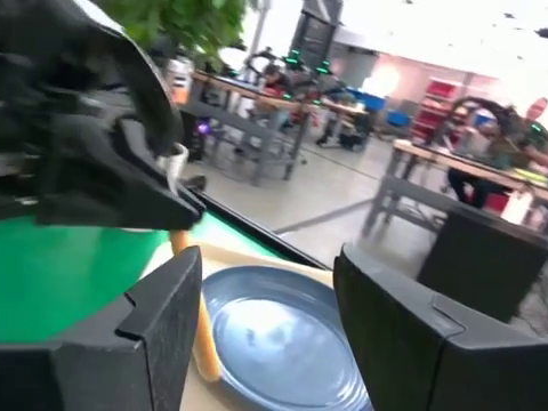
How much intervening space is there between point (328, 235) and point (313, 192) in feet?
3.401

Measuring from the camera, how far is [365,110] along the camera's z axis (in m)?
6.115

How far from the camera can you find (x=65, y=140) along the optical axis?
0.169 m

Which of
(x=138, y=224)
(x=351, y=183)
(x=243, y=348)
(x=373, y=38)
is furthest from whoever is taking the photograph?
(x=373, y=38)

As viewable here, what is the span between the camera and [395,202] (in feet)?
11.870

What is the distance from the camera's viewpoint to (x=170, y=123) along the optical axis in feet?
0.600

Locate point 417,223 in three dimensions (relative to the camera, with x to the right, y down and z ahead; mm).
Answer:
(1256, 155, 3409)

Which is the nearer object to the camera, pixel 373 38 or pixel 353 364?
pixel 353 364

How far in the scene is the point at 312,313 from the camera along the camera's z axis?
19.89 inches

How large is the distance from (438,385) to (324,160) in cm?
556.0

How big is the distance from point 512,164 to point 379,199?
995mm

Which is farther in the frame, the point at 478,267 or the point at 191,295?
the point at 478,267

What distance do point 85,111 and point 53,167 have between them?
3.1 centimetres

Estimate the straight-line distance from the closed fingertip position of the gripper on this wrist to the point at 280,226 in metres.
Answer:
2.871

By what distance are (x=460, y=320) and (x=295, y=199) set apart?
3622mm

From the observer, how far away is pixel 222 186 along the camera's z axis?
342.3cm

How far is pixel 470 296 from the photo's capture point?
2.482 metres

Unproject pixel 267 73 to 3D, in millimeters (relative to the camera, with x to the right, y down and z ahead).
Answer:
(-76, -1454, 4110)

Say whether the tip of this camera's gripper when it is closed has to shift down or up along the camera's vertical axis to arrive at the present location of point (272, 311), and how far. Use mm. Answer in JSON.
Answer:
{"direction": "down", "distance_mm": 119}

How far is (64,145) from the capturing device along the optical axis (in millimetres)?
169

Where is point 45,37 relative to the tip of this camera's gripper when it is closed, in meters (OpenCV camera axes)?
(-0.101, -0.091, 0.043)

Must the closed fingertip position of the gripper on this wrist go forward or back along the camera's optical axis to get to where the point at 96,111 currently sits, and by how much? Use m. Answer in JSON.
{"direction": "forward", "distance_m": 0.063}

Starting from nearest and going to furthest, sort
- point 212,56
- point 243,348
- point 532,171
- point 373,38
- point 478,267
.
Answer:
point 243,348
point 212,56
point 478,267
point 532,171
point 373,38

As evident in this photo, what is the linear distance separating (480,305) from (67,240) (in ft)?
8.360

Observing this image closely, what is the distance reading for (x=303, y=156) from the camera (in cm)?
533.5

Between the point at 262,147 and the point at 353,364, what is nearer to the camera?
the point at 353,364

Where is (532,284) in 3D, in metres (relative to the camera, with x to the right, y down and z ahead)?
(1.463, 0.451, 2.236)
